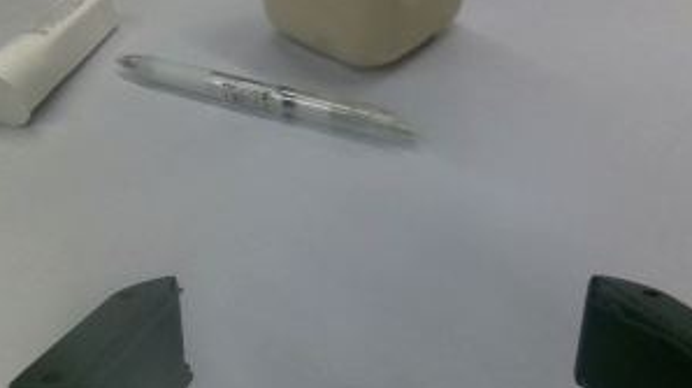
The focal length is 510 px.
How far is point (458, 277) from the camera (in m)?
0.166
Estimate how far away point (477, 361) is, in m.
0.149
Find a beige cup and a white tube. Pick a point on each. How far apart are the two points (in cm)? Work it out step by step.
Beige cup: pixel (363, 19), depth ≈ 21.0 cm
White tube: pixel (42, 54), depth ≈ 21.8 cm
Offset in the image plane ≈ 14.0 cm
Depth offset = 21.8 - 21.0 = 0.8 cm
Distance = √(offset in the image plane² + depth offset²) = √(14.0² + 0.8²) = 14.0 cm
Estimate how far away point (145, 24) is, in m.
0.268
